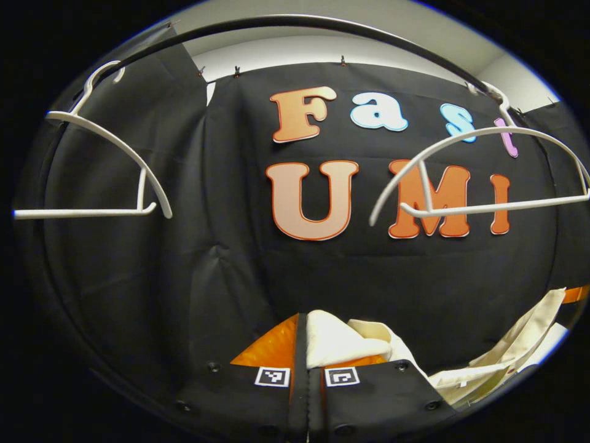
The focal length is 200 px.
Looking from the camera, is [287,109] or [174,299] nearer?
[174,299]

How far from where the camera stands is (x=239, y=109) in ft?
2.48

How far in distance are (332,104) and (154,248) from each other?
2.812ft

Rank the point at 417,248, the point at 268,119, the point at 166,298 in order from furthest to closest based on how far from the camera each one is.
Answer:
the point at 268,119 → the point at 417,248 → the point at 166,298

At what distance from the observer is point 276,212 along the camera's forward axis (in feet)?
2.27

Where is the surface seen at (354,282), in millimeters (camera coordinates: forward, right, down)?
(640, 207, 246)

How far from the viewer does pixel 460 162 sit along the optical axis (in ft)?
1.65

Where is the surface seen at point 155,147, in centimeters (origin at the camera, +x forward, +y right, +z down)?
(46.4, -44.3, -26.2)

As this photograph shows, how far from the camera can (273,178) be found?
691 millimetres

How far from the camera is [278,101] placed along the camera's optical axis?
709 mm

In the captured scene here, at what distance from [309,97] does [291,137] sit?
26.0cm

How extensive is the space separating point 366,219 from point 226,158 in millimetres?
610

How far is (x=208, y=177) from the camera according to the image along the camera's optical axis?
2.377 feet

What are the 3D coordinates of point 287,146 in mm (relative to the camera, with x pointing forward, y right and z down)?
(684, -29, -315)

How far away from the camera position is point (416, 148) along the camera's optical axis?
22.23 inches

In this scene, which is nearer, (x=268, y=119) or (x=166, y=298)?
(x=166, y=298)

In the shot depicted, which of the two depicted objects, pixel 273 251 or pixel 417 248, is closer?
pixel 417 248

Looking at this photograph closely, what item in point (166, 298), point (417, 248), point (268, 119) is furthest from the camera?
point (268, 119)

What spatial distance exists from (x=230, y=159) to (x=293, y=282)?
2.008ft

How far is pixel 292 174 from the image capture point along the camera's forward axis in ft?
2.19

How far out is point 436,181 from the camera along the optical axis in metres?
0.54

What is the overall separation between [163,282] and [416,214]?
637 millimetres

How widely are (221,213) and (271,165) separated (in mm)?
286
